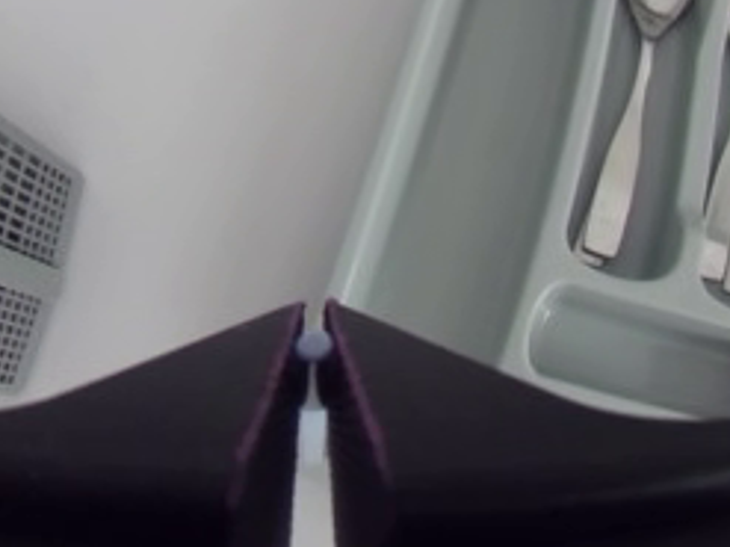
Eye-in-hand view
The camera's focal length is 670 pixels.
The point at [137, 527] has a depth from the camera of 0.041 m.
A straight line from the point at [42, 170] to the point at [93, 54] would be 0.108 m long.
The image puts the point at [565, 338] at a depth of 0.310 m.
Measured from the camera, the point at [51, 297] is 0.357 m away.
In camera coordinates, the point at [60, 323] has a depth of 0.363 m.
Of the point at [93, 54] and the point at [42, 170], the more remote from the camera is the point at [93, 54].
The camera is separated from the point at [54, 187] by 0.349 m.
